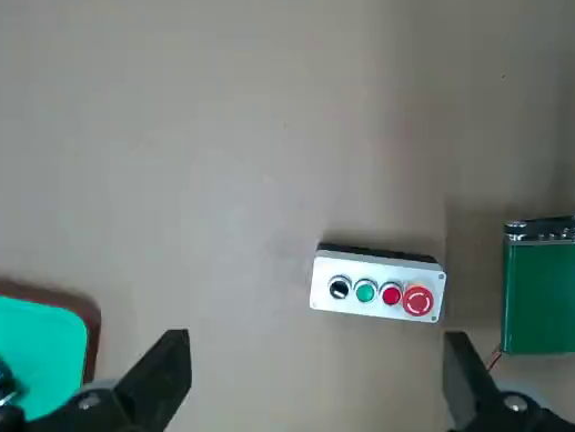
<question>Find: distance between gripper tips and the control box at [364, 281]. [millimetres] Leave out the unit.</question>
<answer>395</answer>
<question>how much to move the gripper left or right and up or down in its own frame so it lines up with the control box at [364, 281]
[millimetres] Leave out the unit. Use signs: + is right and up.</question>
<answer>30, -104</answer>
